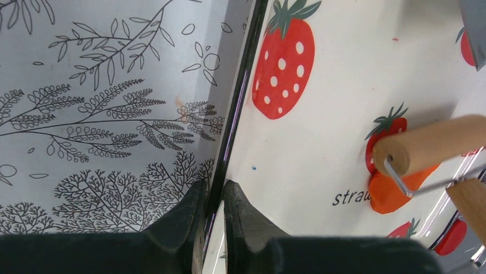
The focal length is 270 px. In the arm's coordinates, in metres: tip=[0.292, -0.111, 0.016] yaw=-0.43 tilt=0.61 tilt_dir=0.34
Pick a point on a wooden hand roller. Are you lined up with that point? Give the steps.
Wooden hand roller: at (409, 151)
Where the gripper would land if lowered vertically: (212, 181)
Error right in the image ≈ 0.139 m
Error up in the image ≈ 0.002 m
Image right, in the arm's axes = (cos(yaw), sin(yaw)) = (cos(-0.43), sin(-0.43)) = (0.909, -0.417)
Image up, in the arm's axes = (-sin(yaw), cos(yaw)) = (0.417, 0.909)
Move = error right · image right + error up · image up = 0.139 · (0.909, -0.417) + 0.002 · (0.417, 0.909) = (0.127, -0.056) m
New position = tip + move = (0.292, -0.111) + (0.127, -0.056) = (0.419, -0.167) m
Distance to move = √(0.127² + (-0.056)²) = 0.139 m
Lined up (within 0.02 m)? 0.139 ≥ 0.02, so no
